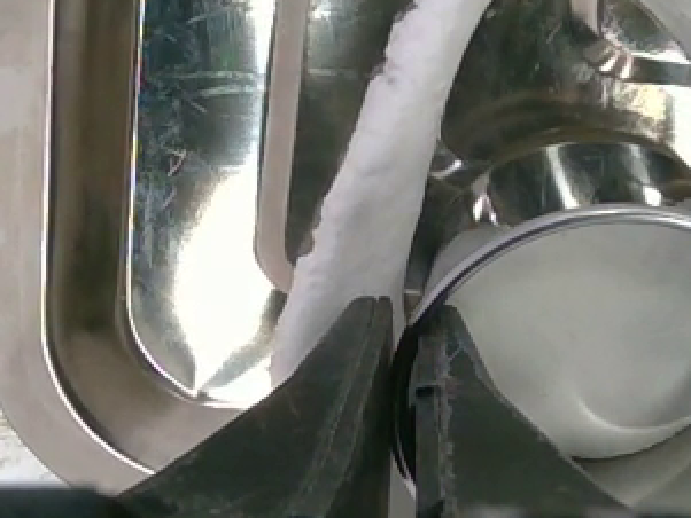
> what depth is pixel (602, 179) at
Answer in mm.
Roughly 143 mm.
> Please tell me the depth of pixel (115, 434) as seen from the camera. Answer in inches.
Looks like 6.8 in.
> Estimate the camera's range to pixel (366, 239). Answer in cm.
About 15.6 cm.
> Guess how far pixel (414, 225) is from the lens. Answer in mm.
155 mm from the camera.
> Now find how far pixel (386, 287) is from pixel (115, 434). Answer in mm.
About 54 mm.
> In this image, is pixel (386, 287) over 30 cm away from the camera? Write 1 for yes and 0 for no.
0
